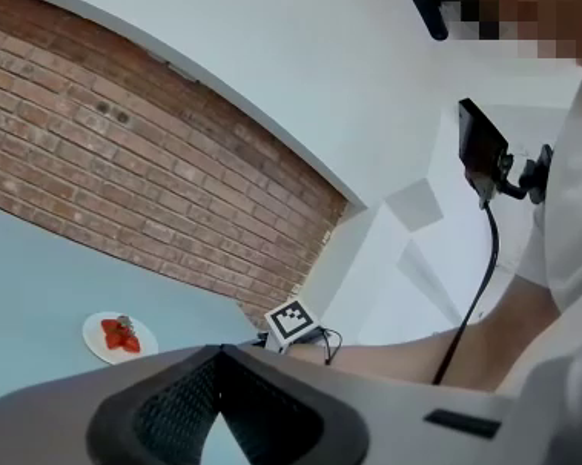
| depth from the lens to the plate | 28.7 cm |
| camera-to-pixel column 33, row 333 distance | 19.9 cm |
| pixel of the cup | not in the image |
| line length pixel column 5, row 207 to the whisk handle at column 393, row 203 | not in view |
